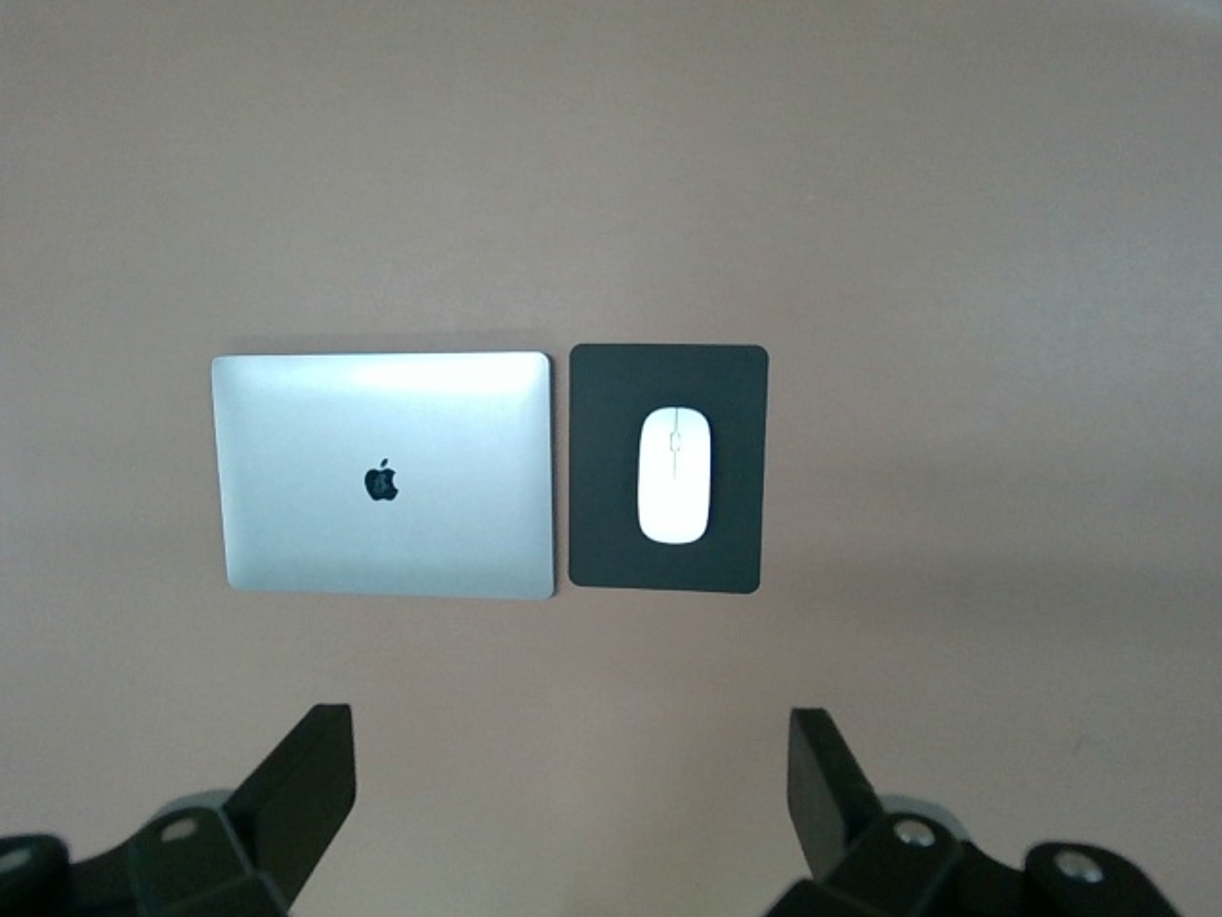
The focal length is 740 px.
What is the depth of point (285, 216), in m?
0.632
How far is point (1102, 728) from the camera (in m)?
0.614
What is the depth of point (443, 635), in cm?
66.5
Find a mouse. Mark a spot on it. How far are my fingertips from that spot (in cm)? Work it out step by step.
Where the fingertips would meet: at (570, 746), depth ~ 16.4 cm
Mouse: at (676, 444), depth ~ 60.6 cm
Ahead = object depth - fingertip depth = 60.6 - 16.4 = 44.2 cm
Right of the fingertips ~ 5.9 cm
Down from the fingertips ~ -8.1 cm
Distance = sqrt(ahead**2 + right**2 + down**2) = sqrt(44.2**2 + 5.9**2 + (-8.1)**2) = 45.3 cm
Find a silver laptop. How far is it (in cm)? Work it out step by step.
Pixel: (384, 472)
Edge pixels: (382, 356), (382, 593)
Span in pixels = 593 - 356 = 237 px
Physical span ~ 20.9 cm
Distance = focal length * physical span / span in pixels = 740 * 20.9 / 237 = 65.3 cm
